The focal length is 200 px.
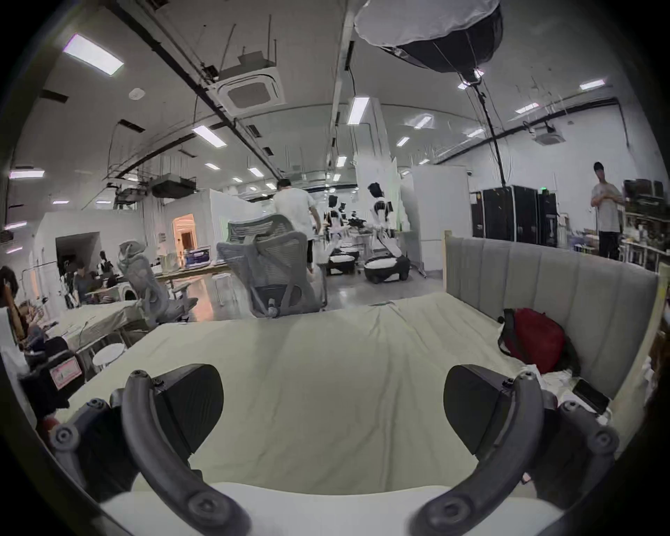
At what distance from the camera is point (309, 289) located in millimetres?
1196

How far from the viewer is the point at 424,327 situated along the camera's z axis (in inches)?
31.01

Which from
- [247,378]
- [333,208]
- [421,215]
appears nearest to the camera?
[247,378]

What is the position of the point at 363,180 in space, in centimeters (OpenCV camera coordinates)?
(86.3, -266.6, 560.3)

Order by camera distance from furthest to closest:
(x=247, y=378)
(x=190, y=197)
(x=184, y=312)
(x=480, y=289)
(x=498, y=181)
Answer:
(x=190, y=197) → (x=498, y=181) → (x=184, y=312) → (x=480, y=289) → (x=247, y=378)

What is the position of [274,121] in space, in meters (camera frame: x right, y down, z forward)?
(-2.077, -5.007, 5.378)

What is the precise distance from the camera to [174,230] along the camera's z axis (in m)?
5.883

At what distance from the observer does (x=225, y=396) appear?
19.48 inches

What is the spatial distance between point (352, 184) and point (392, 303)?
7.067 m

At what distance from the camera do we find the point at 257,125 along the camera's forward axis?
5393 mm

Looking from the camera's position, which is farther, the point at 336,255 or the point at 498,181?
the point at 498,181

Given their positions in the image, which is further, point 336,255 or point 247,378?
point 336,255

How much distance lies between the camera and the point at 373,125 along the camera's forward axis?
16.736ft

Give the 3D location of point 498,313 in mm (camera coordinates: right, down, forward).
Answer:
(712, 196, 659)

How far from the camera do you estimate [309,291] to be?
3.952 ft

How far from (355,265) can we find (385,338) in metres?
3.230

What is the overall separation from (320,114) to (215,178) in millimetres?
4603

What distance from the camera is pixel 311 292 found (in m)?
1.212

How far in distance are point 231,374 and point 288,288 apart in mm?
592

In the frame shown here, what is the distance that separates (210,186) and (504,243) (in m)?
8.620

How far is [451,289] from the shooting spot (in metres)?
1.043

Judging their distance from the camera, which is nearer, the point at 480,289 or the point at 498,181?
the point at 480,289

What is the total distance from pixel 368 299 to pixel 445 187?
2184 millimetres
